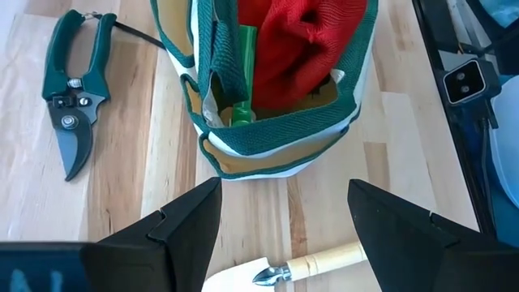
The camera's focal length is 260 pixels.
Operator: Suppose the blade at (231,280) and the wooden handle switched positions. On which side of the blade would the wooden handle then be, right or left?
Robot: Left
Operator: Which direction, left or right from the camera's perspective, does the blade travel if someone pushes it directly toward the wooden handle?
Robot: Right
